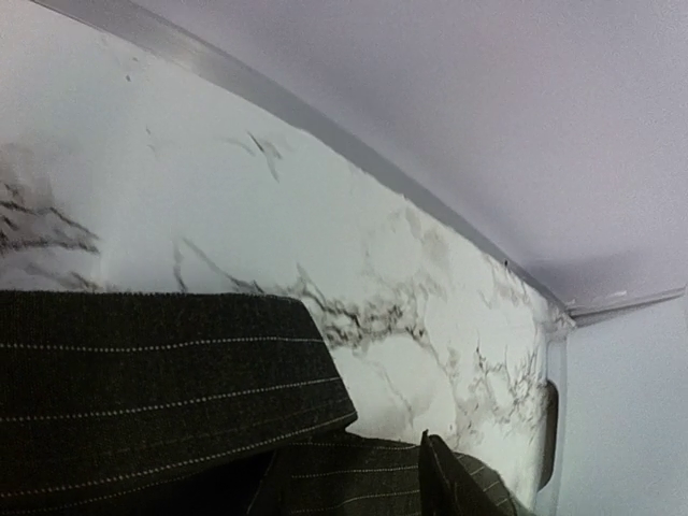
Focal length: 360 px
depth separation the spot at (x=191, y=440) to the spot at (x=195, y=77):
33 millimeters.
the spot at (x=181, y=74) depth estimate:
98 millimeters.
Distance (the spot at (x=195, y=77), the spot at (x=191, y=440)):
108 millimeters.
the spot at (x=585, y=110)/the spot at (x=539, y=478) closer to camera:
The spot at (x=585, y=110).
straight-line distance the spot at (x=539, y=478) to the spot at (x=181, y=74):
401 millimeters.
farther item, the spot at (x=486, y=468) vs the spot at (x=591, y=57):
The spot at (x=486, y=468).
